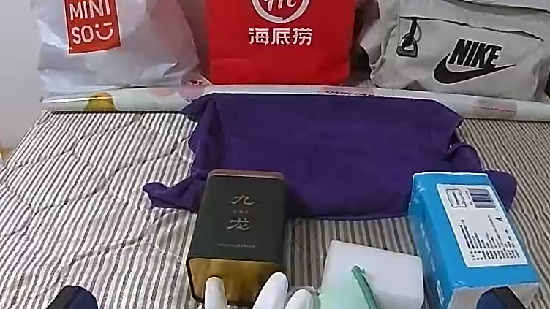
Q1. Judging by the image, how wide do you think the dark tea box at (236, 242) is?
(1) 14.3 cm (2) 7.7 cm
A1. (2)

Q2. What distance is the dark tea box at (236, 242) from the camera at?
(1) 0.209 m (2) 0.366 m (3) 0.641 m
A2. (2)

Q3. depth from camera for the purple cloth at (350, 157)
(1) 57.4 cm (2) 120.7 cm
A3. (1)

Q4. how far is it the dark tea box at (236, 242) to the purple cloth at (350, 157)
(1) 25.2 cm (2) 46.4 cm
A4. (1)

